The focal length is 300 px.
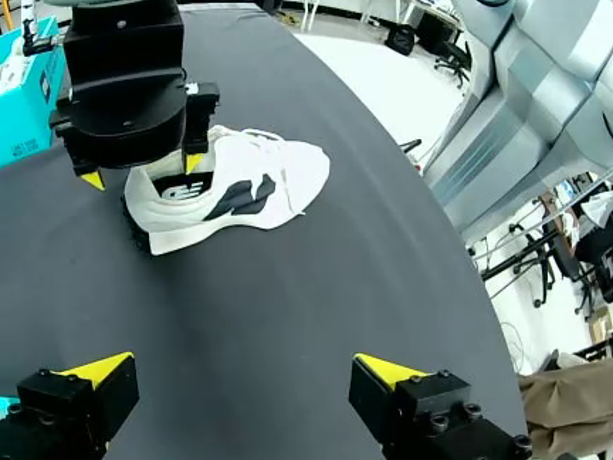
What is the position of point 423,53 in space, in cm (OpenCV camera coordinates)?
(186.8, -258.6, 366.6)

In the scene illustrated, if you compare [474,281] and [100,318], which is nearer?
[100,318]

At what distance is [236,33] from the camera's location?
2.286 feet

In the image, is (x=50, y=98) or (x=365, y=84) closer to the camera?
(x=50, y=98)

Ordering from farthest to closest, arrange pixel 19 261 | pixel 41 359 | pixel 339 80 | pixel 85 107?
1. pixel 339 80
2. pixel 19 261
3. pixel 41 359
4. pixel 85 107

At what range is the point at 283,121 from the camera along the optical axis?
0.53 m

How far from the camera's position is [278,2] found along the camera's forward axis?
192.3 cm

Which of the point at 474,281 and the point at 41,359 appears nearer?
the point at 41,359

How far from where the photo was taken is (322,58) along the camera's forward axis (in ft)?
7.71

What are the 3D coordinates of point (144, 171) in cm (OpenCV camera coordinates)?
(-16.1, -6.2, 26.6)

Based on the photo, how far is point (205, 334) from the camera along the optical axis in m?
0.31

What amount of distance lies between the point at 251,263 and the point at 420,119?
242.1 centimetres

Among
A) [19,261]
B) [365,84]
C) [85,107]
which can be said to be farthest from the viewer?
[365,84]

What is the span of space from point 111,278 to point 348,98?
60.5 cm

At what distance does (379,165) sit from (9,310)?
0.64 meters

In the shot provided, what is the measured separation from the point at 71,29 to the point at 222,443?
1.256 feet

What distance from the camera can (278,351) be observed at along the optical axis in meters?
0.33

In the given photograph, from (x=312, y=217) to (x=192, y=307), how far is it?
212 millimetres

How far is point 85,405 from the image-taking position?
52mm

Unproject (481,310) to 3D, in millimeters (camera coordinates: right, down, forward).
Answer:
(329, 137, 469)

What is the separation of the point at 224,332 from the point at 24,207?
351mm

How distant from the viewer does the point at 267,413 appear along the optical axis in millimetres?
287

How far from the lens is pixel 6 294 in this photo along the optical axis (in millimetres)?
229
